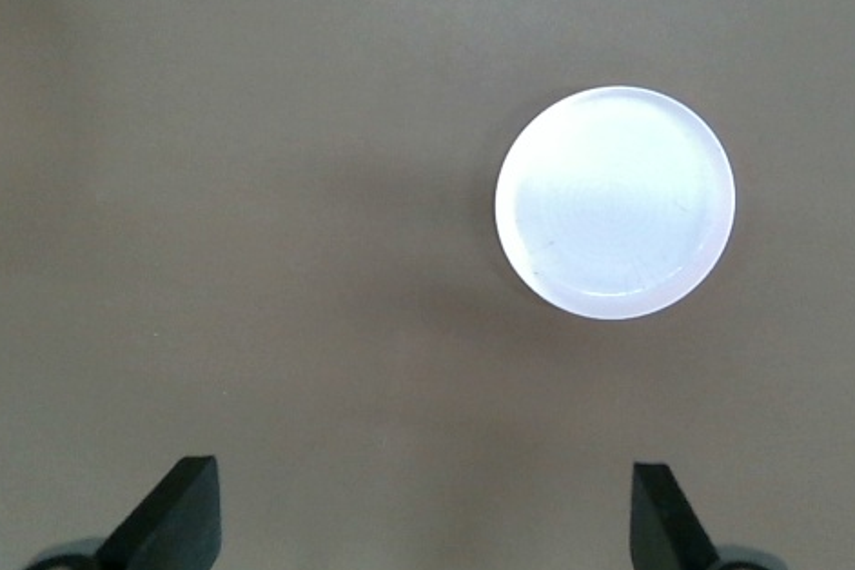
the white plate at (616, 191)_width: 18.5cm
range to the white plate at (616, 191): 55.6cm
